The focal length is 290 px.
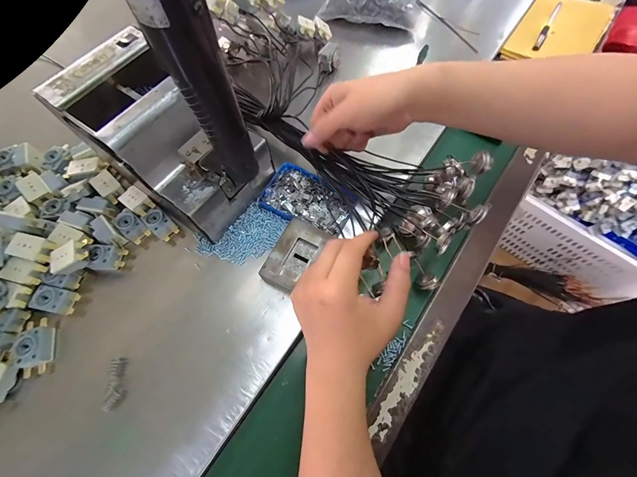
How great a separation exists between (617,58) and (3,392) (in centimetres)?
67.3

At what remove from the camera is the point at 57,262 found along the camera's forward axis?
0.324 m

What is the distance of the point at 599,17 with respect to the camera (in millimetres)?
538

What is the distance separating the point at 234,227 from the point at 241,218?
14mm

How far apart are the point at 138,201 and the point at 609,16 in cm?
87.0

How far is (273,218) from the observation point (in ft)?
1.222

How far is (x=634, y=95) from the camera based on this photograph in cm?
24.6

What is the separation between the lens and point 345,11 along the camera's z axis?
513 millimetres

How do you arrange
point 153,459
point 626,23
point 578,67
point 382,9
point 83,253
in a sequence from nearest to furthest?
point 578,67, point 153,459, point 83,253, point 382,9, point 626,23

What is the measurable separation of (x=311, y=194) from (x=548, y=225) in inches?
37.16

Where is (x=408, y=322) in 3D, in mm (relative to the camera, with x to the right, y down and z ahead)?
(106, 100, 341)

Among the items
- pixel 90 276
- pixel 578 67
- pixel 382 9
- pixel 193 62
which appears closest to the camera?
pixel 193 62

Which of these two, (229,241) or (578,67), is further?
(229,241)

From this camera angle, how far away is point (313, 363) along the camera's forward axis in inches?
10.53

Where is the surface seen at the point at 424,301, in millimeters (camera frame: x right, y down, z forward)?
(126, 75, 346)

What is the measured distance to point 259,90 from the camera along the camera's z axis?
0.533 m

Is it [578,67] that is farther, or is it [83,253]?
[83,253]

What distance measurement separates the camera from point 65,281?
0.338 m

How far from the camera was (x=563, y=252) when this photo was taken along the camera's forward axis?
97.5cm

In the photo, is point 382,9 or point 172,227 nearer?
point 172,227

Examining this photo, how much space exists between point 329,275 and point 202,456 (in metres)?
0.221

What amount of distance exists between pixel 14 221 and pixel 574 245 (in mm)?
1317

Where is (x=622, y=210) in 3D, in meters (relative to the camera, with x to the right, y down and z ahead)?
(0.894, -0.083, 0.851)
